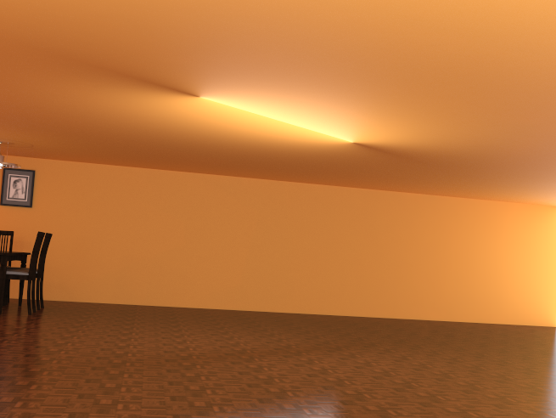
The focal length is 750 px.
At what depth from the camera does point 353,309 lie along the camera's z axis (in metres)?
9.97

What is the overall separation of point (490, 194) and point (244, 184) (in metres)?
3.18

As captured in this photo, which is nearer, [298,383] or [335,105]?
[298,383]

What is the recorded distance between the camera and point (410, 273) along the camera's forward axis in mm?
10124

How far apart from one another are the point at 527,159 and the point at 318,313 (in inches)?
166

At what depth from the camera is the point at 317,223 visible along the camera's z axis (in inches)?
392

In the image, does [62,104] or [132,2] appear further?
[62,104]

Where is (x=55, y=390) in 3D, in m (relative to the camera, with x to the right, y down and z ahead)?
(-1.06, 0.86, 3.65)

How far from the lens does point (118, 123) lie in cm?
632

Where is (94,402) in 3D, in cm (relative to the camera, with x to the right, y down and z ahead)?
(-82, 87, 342)

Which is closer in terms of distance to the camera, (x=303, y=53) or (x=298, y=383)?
(x=303, y=53)

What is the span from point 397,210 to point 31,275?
488 cm

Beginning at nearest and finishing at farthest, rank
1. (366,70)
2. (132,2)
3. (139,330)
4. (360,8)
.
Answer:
(360,8)
(132,2)
(366,70)
(139,330)

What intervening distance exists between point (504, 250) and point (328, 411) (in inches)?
295

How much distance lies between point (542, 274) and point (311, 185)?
141 inches

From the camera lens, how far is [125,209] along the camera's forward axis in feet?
31.3

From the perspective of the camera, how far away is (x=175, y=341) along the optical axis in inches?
234

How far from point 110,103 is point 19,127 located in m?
1.87

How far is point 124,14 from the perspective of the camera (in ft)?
11.0

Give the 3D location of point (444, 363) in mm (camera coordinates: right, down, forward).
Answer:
(1251, 1160, 5573)

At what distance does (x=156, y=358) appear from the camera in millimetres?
4939

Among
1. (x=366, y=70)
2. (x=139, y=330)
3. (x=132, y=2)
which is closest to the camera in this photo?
(x=132, y=2)

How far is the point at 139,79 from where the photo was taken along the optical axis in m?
4.61
